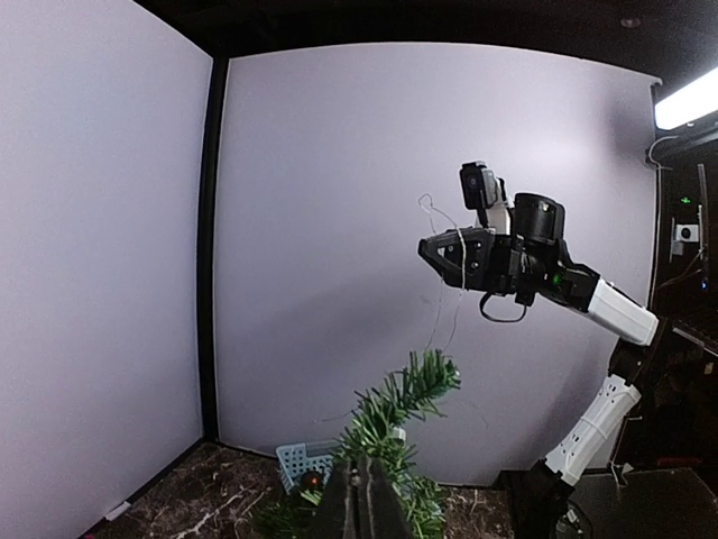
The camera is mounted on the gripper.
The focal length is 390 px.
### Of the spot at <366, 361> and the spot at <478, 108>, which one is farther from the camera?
That would be the spot at <366, 361>.

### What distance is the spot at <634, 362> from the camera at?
50 cm or so.

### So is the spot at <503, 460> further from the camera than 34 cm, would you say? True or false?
true

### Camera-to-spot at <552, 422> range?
Close to 73 cm.

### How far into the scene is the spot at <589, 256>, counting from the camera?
Approximately 68 cm.

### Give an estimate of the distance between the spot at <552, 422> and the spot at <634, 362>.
That's roughly 30 cm.

